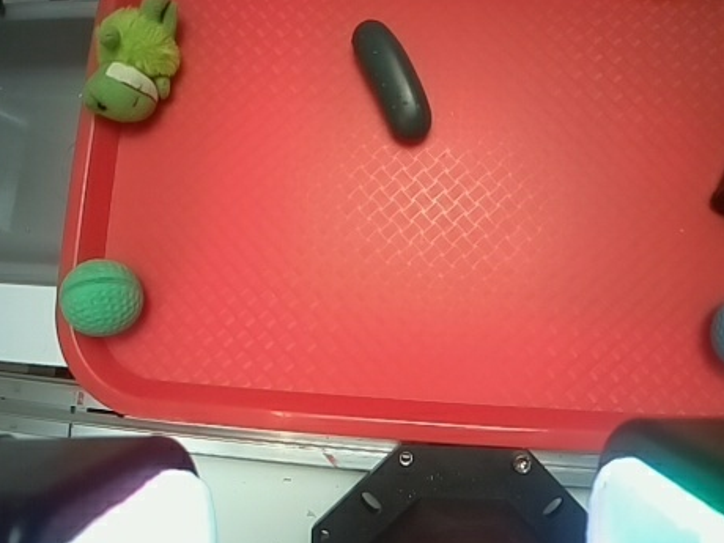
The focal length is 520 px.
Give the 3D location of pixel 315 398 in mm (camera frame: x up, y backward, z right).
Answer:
(-69, -282, -25)

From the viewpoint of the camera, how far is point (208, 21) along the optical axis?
31.5 centimetres

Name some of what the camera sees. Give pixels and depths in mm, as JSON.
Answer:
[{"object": "red tray", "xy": [441, 408], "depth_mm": 276}]

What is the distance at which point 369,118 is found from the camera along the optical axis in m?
0.301

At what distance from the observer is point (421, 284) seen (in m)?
0.288

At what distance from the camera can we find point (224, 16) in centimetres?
31.5

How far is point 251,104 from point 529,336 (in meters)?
0.208

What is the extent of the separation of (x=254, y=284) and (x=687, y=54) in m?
0.288

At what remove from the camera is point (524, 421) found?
0.265 meters

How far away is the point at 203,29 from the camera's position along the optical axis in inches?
12.39

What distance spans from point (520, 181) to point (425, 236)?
0.062 meters

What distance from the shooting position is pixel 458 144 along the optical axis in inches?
11.64

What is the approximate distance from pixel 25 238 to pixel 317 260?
7.55 inches

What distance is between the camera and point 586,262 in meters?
0.283

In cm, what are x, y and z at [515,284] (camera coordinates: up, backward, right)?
(-0.7, -28.5, 8.5)
